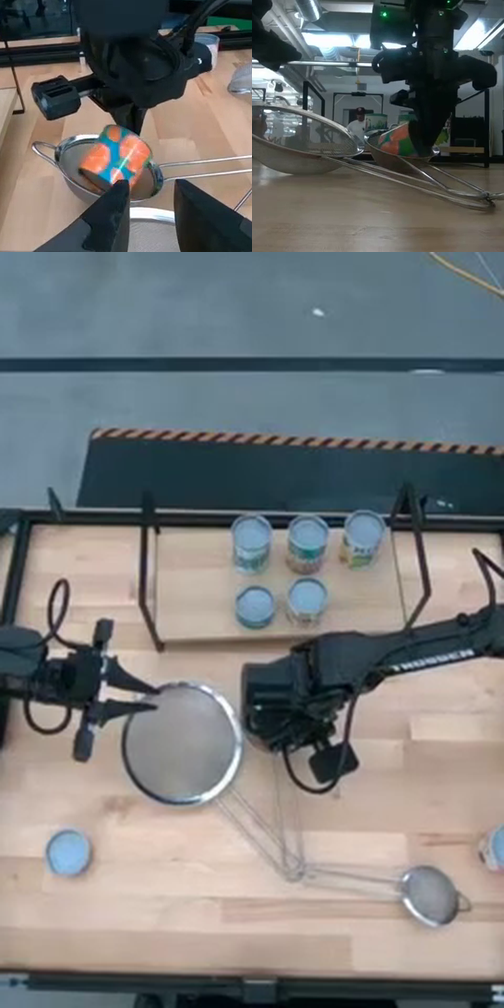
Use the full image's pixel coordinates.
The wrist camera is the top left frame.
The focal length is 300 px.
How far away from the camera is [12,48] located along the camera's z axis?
28.31 inches

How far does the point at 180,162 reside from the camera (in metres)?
0.383

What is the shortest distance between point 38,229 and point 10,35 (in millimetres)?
3340

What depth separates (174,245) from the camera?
0.937 ft

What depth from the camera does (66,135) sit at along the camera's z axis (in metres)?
0.448

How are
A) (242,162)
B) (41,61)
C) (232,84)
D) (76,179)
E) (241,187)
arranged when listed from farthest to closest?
1. (41,61)
2. (232,84)
3. (242,162)
4. (241,187)
5. (76,179)

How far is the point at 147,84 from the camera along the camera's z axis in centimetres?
24.3

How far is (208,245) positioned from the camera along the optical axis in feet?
0.236

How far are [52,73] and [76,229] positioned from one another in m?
0.598

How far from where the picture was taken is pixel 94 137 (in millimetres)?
347

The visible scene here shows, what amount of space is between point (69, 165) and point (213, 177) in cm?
17.5

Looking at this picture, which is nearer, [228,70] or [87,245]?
[87,245]

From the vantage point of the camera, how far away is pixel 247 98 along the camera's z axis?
51.0 centimetres

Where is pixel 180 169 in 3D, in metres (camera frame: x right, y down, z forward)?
(0.068, 0.055, 0.376)

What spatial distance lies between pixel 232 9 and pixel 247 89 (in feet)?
1.426

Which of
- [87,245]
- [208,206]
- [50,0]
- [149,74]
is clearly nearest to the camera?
[87,245]

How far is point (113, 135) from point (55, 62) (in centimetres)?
46.8

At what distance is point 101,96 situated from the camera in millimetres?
296

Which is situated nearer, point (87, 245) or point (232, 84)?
point (87, 245)

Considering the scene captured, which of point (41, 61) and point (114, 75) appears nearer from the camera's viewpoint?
point (114, 75)

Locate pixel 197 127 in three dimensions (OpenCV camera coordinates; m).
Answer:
(0.107, 0.002, 0.449)

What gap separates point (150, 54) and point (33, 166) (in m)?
0.236

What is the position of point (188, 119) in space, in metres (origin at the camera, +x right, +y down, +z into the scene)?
(0.097, -0.010, 0.467)
